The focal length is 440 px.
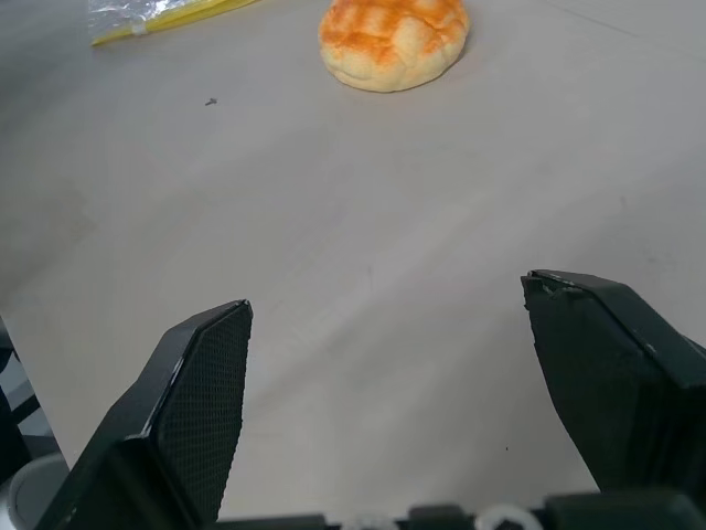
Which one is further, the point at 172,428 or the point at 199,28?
the point at 199,28

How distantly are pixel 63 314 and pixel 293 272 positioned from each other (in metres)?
0.128

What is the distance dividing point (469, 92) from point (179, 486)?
0.867 feet

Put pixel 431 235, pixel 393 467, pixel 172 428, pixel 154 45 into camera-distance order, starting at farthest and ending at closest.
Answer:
pixel 154 45
pixel 431 235
pixel 393 467
pixel 172 428

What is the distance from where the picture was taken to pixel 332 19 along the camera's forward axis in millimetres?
265

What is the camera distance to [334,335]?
0.193m

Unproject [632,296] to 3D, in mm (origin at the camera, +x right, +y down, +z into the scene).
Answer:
(47, 5, 72)

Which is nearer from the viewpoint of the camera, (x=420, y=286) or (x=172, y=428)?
(x=172, y=428)

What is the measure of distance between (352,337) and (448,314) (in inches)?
1.69

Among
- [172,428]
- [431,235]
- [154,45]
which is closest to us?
[172,428]

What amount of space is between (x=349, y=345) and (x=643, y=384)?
13.5cm

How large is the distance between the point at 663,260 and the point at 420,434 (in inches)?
5.04

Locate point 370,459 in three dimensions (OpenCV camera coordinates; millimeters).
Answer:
(9, 73, 163)

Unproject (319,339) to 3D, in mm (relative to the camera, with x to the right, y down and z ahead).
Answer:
(-12, 33, 194)

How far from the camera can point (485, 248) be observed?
20.3 cm

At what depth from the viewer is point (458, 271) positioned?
20.0 centimetres

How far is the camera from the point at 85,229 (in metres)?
0.259

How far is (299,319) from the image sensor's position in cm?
20.1

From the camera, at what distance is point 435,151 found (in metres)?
0.245

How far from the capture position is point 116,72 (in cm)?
34.0

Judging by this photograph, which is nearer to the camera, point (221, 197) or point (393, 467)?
point (393, 467)

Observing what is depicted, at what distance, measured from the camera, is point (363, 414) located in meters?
0.173

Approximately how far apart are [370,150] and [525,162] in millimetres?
86
